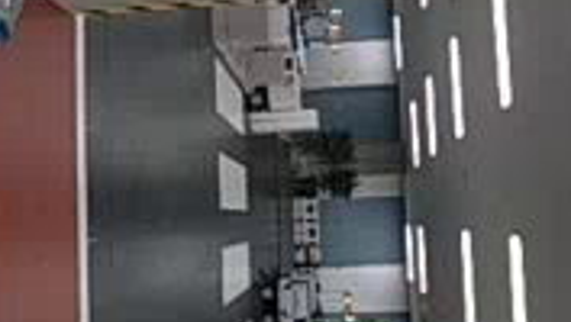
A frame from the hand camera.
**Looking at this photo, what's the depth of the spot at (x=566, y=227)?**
Approx. 4.97 meters.

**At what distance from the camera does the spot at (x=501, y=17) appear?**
Approx. 6.50 meters.

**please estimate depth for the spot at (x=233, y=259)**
Approx. 7.39 meters.

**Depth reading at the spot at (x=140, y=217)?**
Approx. 4.04 meters.

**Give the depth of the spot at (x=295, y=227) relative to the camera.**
Approx. 11.33 meters.

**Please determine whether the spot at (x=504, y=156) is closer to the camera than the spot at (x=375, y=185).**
Yes.

